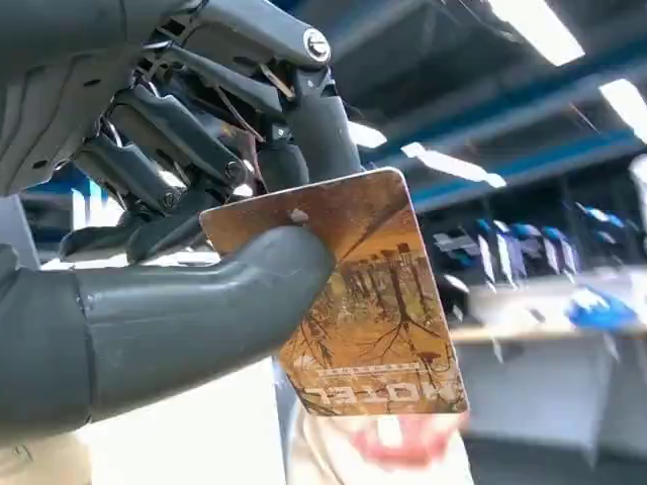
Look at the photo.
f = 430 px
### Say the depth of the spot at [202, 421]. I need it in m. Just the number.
0.426

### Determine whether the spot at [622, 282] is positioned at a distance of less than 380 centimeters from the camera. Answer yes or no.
yes

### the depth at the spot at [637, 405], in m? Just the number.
2.001

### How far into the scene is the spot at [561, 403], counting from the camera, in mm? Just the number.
2203

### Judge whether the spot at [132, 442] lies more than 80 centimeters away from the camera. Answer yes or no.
no

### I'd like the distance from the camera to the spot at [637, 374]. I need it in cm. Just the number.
197.3

